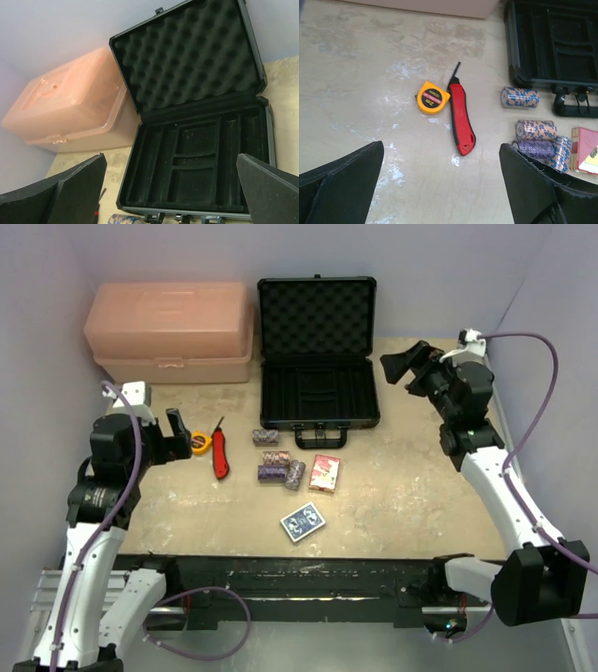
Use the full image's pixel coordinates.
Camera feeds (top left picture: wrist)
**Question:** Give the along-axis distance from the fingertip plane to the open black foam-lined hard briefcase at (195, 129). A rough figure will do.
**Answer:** 26 centimetres or so.

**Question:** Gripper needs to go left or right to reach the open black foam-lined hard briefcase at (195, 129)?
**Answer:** Right, I think.

